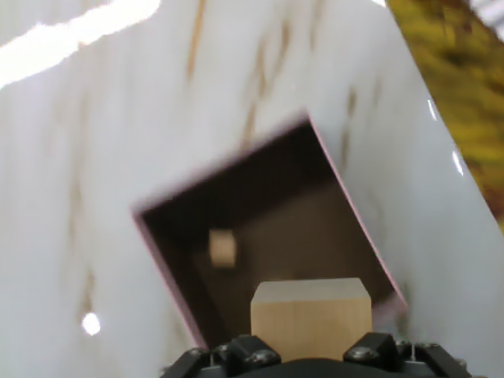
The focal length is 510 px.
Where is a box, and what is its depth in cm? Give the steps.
Pixel: (270, 198)
Edge pixels: (178, 305), (356, 214)
Span in the image = sqrt((356 - 178)^2 + (305 - 214)^2) = 200 px
True span ≈ 15.4 cm
Distance = focal length * true span / span in the image = 510 * 15.4 / 200 = 39.3 cm
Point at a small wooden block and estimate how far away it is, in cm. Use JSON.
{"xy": [223, 244], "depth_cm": 40.4}
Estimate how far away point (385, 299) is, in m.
0.416
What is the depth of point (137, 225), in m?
0.362
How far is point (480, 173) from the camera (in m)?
0.415
